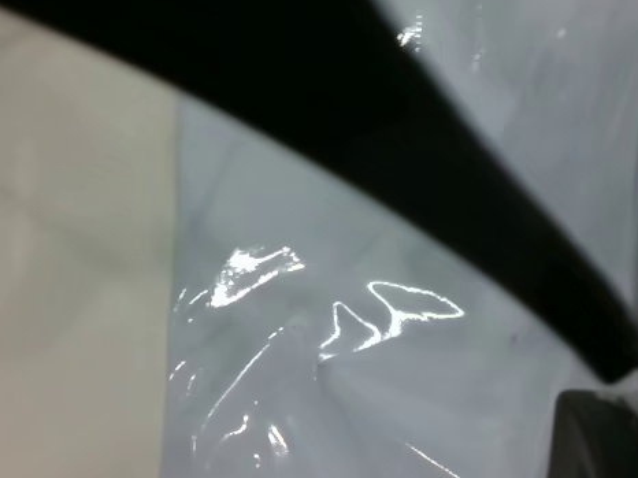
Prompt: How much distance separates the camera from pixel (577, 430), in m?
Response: 0.115 m

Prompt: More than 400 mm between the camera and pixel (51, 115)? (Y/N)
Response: N

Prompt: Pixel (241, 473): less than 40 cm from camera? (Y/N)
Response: Y

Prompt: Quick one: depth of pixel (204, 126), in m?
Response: 0.290 m

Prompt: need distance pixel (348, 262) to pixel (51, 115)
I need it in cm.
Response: 15.0 cm

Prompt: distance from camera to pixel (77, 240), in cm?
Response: 31.0 cm

